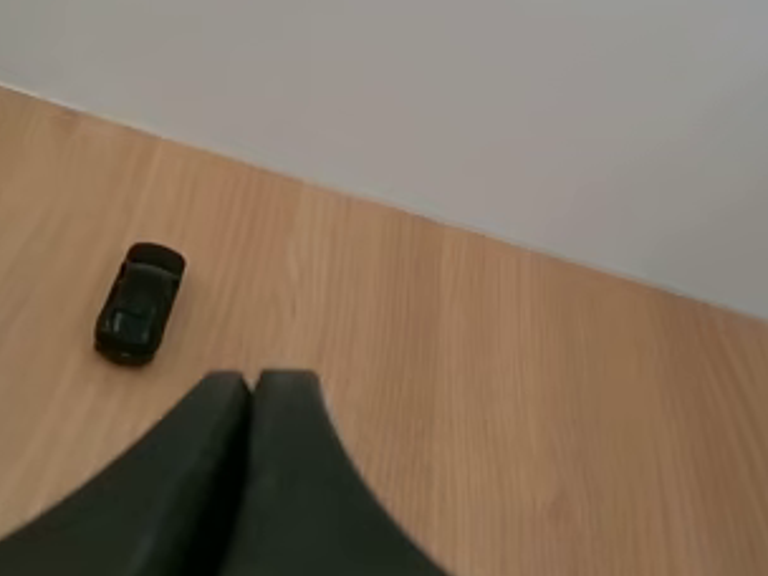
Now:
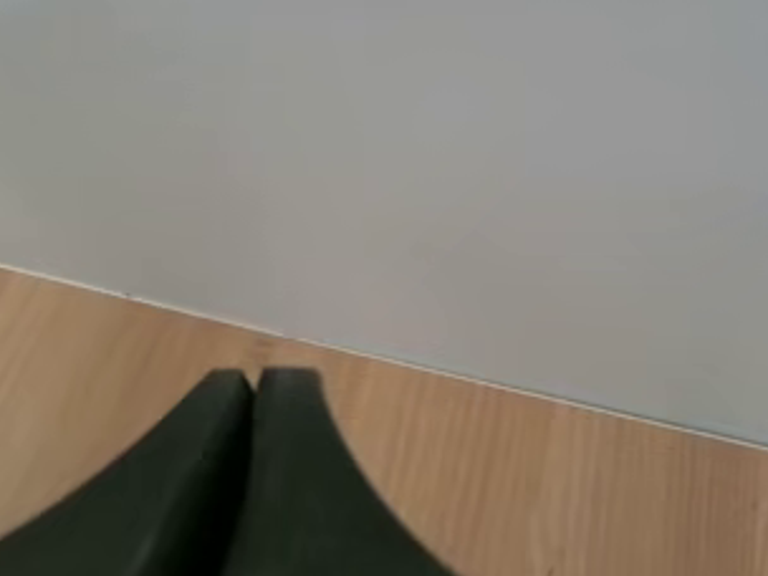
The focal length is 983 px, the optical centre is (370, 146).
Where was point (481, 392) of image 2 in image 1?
[246, 172]
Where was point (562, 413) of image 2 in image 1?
[306, 192]
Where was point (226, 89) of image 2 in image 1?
out of view
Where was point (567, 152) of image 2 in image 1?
out of view
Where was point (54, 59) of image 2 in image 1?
out of view
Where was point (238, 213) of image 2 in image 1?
out of view
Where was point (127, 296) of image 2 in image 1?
out of view
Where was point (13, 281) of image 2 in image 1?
out of view
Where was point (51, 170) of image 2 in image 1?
out of view
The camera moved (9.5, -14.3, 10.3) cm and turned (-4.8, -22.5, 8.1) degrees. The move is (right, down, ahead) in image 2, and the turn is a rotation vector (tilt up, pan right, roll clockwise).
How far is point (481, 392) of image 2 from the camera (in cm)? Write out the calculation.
Match in image 1: (246, 172)
Lens distortion: small
With the camera's turn undone = (246, 172) rotated by (4.8, 22.5, -8.1) degrees = (637, 78)
Parallax in y = 78 − 392 = -314 px
Pixels from centre = 78 − 146 = -68 px
Depth = (focal length × move down − pixels from centre × move ahead) ÷ parallax = (983 × (-14.3) − (-68) × 10.3) ÷ (-314) = (-14056.9 − (-700.4)) ÷ (-314) = -13356.5 ÷ (-314) = 42.5 cm
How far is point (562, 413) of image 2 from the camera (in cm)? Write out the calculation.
Match in image 1: (306, 192)
Lens distortion: small
With the camera's turn undone = (306, 192) rotated by (4.8, 22.5, -8.1) degrees = (705, 89)
Parallax in y = 89 − 413 = -324 px
Pixels from centre = 89 − 146 = -57 px
Depth = (focal length × move down − pixels from centre × move ahead) ÷ parallax = (983 × (-14.3) − (-57) × 10.3) ÷ (-324) = (-14056.9 − (-587.1)) ÷ (-324) = -13469.8 ÷ (-324) = 41.6 cm
